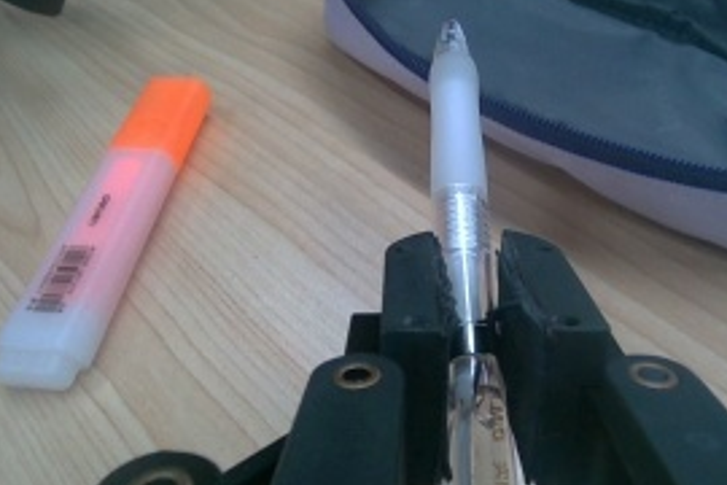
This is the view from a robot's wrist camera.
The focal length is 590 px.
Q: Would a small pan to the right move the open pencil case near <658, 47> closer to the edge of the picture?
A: no
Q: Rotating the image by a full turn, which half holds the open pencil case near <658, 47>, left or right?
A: right
